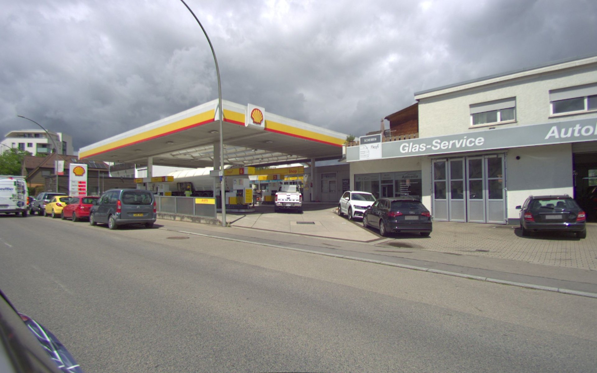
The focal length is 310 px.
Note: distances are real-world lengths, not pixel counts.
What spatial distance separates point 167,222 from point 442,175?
17.4 metres

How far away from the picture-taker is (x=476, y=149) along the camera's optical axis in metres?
15.4

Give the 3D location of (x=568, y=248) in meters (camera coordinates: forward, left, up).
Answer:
(8.69, -7.71, -1.71)

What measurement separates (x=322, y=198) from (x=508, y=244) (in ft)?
72.8

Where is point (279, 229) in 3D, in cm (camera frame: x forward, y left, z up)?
(1365, 65, -189)

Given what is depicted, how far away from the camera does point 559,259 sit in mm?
7434

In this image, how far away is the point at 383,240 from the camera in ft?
35.0

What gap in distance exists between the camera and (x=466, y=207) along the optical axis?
16.5 metres

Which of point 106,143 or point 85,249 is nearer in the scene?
point 85,249

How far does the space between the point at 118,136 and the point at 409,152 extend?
2147cm

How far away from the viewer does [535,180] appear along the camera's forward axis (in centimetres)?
1468

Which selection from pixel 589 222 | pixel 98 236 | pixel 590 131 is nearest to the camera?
pixel 589 222

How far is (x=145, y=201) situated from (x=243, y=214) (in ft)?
19.8

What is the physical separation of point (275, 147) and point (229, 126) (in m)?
7.56

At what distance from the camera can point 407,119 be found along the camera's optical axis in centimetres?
1924

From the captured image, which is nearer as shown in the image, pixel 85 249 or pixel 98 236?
pixel 85 249

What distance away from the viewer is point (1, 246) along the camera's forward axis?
8979 mm

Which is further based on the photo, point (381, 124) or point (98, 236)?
point (381, 124)

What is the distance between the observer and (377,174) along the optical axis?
69.1ft

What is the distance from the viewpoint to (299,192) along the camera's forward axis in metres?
21.1

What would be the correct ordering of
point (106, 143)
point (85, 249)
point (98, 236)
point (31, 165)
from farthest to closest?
point (31, 165) > point (106, 143) > point (98, 236) > point (85, 249)

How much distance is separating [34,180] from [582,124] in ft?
228

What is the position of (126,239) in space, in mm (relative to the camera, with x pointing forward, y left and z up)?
(10764, 5798, -1818)
